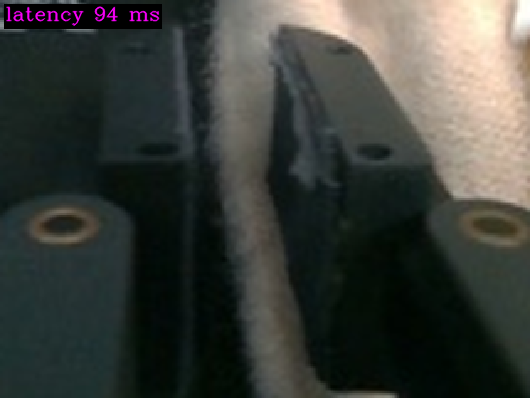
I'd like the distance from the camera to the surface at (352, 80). 9.6 centimetres
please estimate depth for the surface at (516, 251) 7.7 centimetres
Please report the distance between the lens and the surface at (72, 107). 11.7 centimetres
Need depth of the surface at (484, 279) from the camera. 7.3 centimetres
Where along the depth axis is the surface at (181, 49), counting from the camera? 10.2 centimetres
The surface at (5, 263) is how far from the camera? 7.1 centimetres
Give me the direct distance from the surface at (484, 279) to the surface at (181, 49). 4.8 centimetres
